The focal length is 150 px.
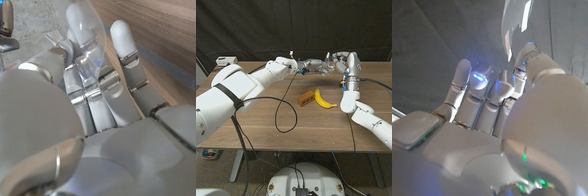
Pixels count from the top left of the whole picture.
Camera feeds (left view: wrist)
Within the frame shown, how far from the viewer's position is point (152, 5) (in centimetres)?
25.0

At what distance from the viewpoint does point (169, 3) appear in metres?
0.22

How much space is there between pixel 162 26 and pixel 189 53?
6.2 centimetres

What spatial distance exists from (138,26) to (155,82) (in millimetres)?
107

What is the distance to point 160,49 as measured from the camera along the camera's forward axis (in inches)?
10.27

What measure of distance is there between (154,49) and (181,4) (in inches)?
3.09

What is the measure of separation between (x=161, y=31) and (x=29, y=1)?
58.8cm

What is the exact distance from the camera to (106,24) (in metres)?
0.41

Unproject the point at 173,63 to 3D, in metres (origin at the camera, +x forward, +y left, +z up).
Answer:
(0.246, -0.121, 0.052)

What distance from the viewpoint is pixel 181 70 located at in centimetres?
23.5

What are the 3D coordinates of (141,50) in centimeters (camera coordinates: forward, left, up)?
(30.8, -8.9, 9.0)

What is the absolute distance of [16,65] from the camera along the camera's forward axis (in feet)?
2.32

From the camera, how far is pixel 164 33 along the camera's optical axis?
24.5 centimetres

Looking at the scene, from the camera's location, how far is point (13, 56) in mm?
682
